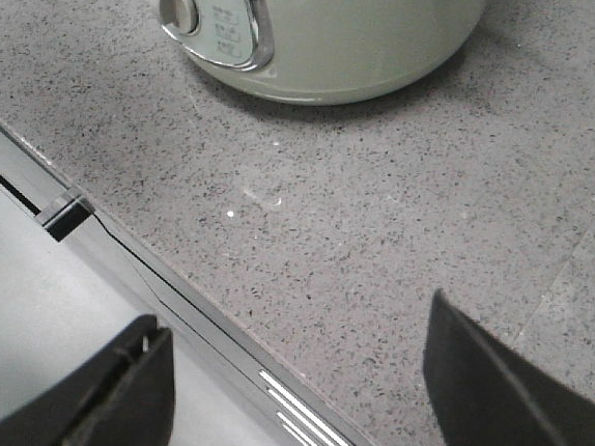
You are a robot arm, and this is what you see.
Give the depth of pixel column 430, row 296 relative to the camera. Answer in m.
0.296 m
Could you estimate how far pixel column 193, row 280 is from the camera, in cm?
30.6 cm
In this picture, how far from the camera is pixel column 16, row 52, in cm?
40.8 cm
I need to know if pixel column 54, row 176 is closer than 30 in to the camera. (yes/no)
yes
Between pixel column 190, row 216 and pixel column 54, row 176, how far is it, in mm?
115 mm
